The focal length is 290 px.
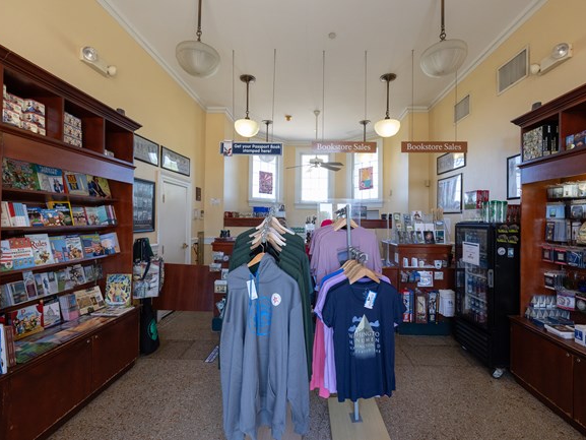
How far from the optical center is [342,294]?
1.89m

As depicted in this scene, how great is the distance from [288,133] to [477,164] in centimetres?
535

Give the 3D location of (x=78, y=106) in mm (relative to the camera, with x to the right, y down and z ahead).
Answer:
(-1866, -993, 2634)

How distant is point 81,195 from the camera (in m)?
2.84

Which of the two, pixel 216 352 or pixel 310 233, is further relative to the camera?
pixel 310 233

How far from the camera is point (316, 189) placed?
9.32m

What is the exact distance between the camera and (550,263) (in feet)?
9.38

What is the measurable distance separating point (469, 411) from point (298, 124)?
6.84m

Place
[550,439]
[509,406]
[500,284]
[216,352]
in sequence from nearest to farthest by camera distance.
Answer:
[550,439] < [509,406] < [500,284] < [216,352]

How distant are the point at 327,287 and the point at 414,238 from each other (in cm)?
261

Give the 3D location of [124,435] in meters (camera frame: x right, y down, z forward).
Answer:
(-1.26, 1.61, 2.25)

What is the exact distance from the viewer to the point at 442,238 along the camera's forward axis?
411 centimetres

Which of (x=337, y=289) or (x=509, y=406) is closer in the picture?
(x=337, y=289)

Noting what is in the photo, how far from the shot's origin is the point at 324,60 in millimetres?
4603

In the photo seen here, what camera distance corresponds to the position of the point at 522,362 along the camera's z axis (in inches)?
107

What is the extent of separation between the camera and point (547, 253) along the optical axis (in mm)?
2799

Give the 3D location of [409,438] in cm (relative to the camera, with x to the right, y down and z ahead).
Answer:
(87, 163, 216)

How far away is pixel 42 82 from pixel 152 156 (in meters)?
2.24

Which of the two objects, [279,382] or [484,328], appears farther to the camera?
[484,328]

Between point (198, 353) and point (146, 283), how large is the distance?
3.45ft

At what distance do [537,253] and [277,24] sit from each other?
399 centimetres

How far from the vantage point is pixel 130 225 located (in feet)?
10.9

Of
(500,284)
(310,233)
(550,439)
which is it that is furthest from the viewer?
(310,233)
